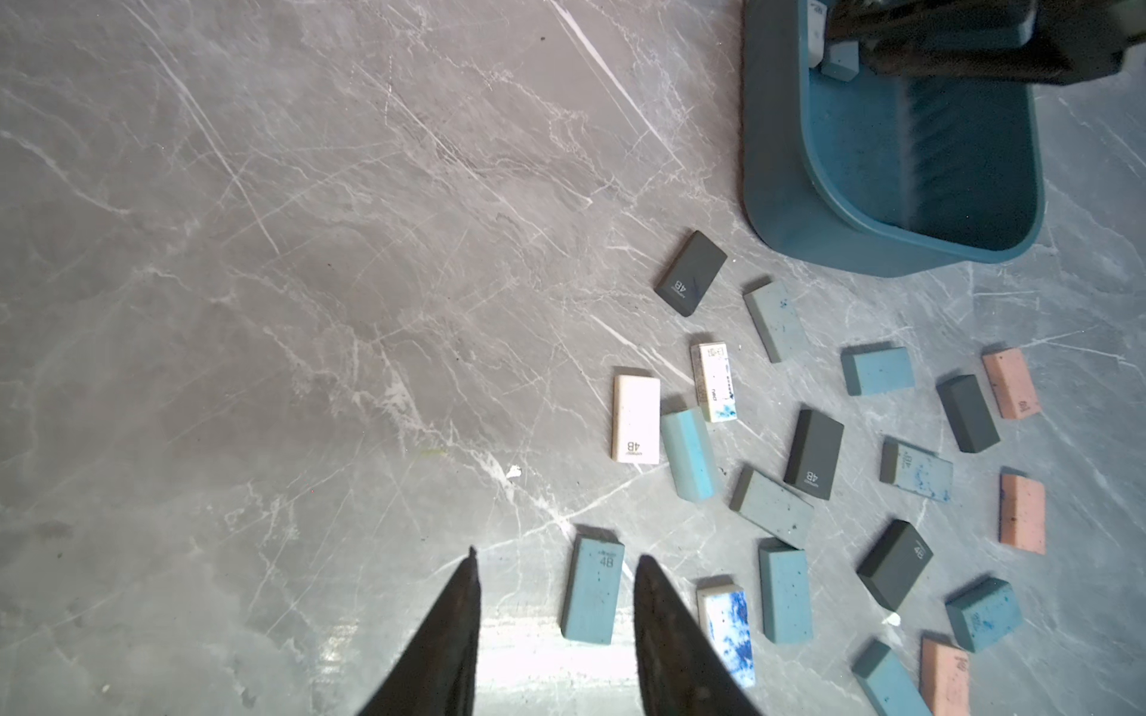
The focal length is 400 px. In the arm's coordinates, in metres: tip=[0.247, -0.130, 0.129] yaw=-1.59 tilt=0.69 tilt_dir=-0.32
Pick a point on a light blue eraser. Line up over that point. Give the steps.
Light blue eraser: pixel (682, 426)
Spot straight below the gripper: (506, 500)
Gap right in the image ≈ 0.092 m
Gap up in the image ≈ 0.035 m
Image right, in the arm's axes = (cos(yaw), sin(yaw)) = (cos(-1.59), sin(-1.59)) = (-0.019, -1.000)
Image up, in the arm's axes = (-sin(yaw), cos(yaw)) = (1.000, -0.019)
Move = gap right * image right + gap up * image up = 0.092 * (-0.019, -1.000) + 0.035 * (1.000, -0.019) = (0.033, -0.093) m
Goal = tip + move = (0.247, -0.130) + (0.033, -0.093) = (0.280, -0.223) m
Length of the move = sqrt(0.033^2 + (-0.093)^2) = 0.099 m
Lined up before moving (within 0.02 m)? 0.099 >= 0.02, so no
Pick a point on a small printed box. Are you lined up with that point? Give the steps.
Small printed box: pixel (710, 354)
Spot straight below the gripper: (506, 500)
Gap right in the image ≈ 0.114 m
Gap up in the image ≈ 0.073 m
Image right, in the arm's axes = (cos(yaw), sin(yaw)) = (cos(-1.59), sin(-1.59)) = (-0.019, -1.000)
Image up, in the arm's axes = (-sin(yaw), cos(yaw)) = (1.000, -0.019)
Move = gap right * image right + gap up * image up = 0.114 * (-0.019, -1.000) + 0.073 * (1.000, -0.019) = (0.071, -0.115) m
Goal = tip + move = (0.247, -0.130) + (0.071, -0.115) = (0.318, -0.245) m
Length of the move = sqrt(0.071^2 + (-0.115)^2) = 0.135 m
Lined up (within 0.02 m)? 0.135 >= 0.02, so no
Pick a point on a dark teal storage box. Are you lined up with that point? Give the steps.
Dark teal storage box: pixel (893, 170)
Spot straight below the gripper: (506, 500)
Gap right in the image ≈ 0.276 m
Gap up in the image ≈ 0.207 m
Image right, in the arm's axes = (cos(yaw), sin(yaw)) = (cos(-1.59), sin(-1.59)) = (-0.019, -1.000)
Image up, in the arm's axes = (-sin(yaw), cos(yaw)) = (1.000, -0.019)
Move = gap right * image right + gap up * image up = 0.276 * (-0.019, -1.000) + 0.207 * (1.000, -0.019) = (0.202, -0.280) m
Goal = tip + move = (0.247, -0.130) + (0.202, -0.280) = (0.449, -0.410) m
Length of the move = sqrt(0.202^2 + (-0.280)^2) = 0.345 m
Lined up (within 0.02 m)? 0.345 >= 0.02, so no
